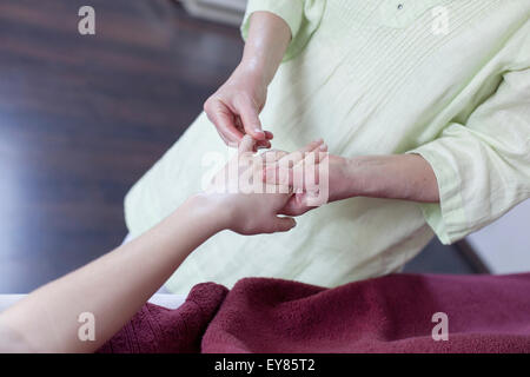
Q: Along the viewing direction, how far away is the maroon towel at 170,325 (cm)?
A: 95.6 cm.
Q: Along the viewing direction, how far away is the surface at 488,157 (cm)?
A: 99.5 cm.
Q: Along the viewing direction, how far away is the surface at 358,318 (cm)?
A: 105.1 cm.
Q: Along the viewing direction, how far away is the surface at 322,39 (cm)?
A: 109.9 cm.
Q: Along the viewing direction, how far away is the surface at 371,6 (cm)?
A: 103.7 cm.
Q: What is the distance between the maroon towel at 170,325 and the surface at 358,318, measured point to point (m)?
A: 0.252 m.
